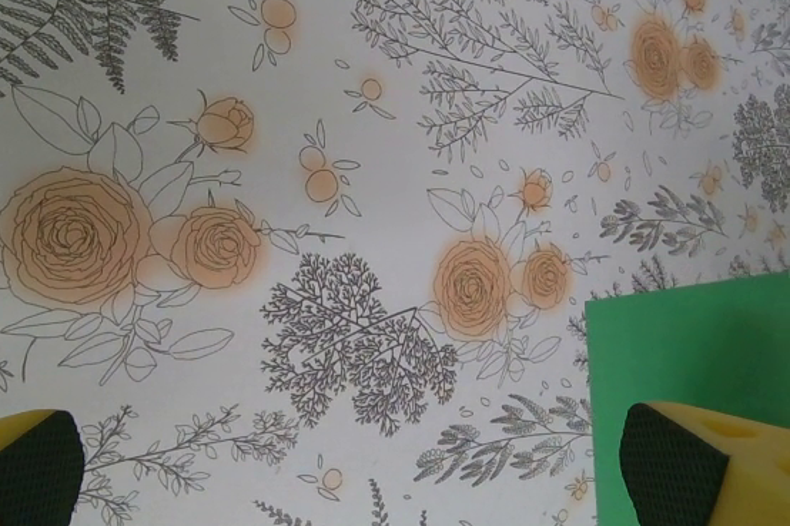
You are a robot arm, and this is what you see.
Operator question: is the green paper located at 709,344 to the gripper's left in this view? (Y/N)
N
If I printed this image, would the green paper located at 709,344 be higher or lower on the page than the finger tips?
higher
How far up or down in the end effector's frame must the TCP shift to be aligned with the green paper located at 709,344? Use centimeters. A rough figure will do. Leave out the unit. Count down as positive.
11
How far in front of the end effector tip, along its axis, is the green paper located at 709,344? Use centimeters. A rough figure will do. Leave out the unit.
16
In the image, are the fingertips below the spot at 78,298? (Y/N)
Y
